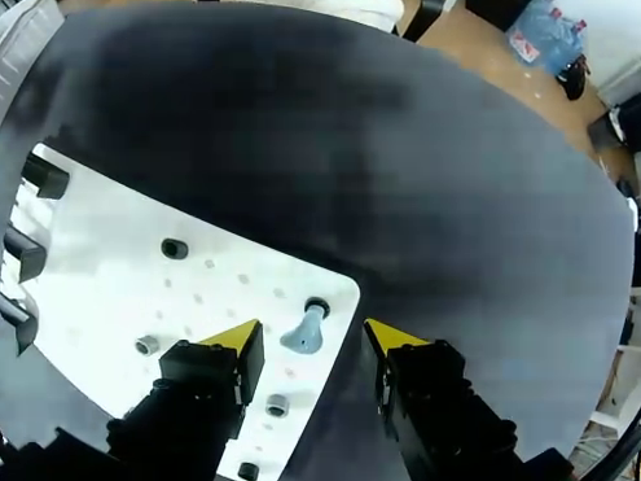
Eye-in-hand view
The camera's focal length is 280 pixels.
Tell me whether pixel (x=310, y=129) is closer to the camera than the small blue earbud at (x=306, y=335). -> Nope
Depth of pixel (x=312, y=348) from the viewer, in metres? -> 0.105 m
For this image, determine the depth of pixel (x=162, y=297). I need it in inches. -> 5.3 in
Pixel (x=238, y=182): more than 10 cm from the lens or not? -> Yep
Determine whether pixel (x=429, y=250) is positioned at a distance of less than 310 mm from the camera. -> Yep
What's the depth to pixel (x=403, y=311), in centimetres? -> 14.8 cm
